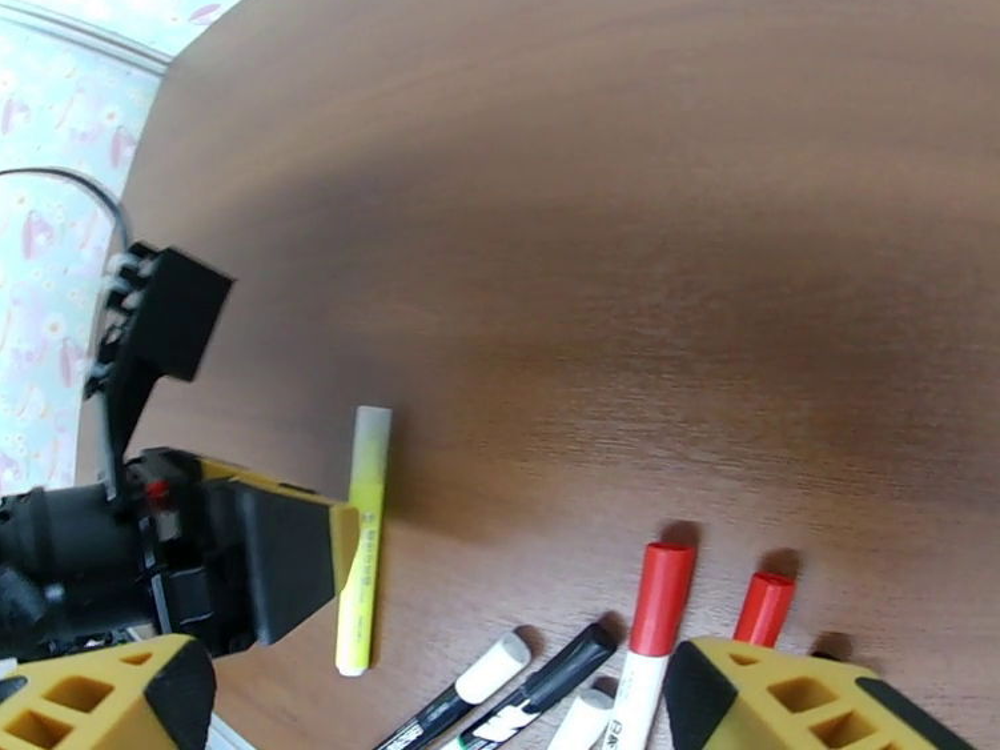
If the goal is alignment with the black pen at x=558, y=678, is the correct sideways move for the gripper right or left?
right

Which horizontal direction in the frame should the gripper slide to get away from the white cap at x=506, y=658?
left

